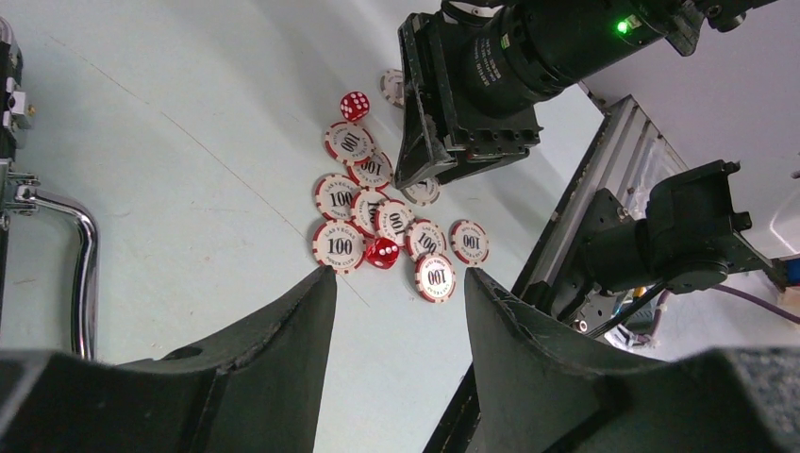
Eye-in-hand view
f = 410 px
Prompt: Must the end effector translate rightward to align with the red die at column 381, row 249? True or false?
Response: False.

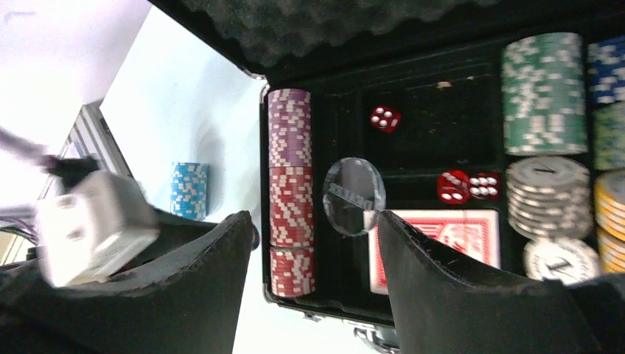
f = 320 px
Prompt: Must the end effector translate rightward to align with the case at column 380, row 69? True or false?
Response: True.

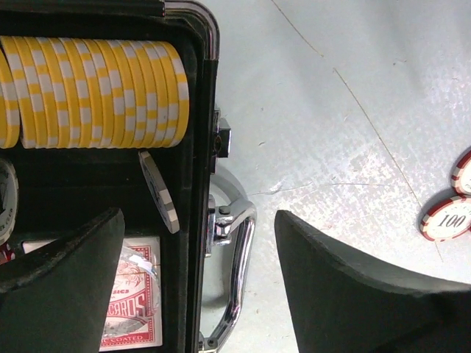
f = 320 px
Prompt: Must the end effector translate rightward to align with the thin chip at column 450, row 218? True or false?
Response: True.

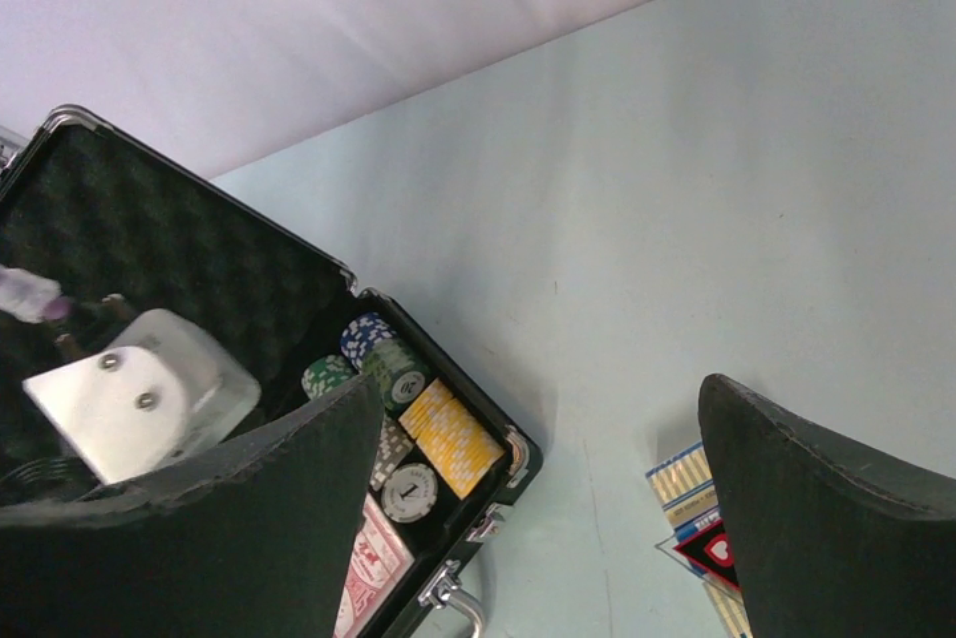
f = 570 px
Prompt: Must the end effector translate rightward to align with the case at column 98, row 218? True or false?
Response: False.

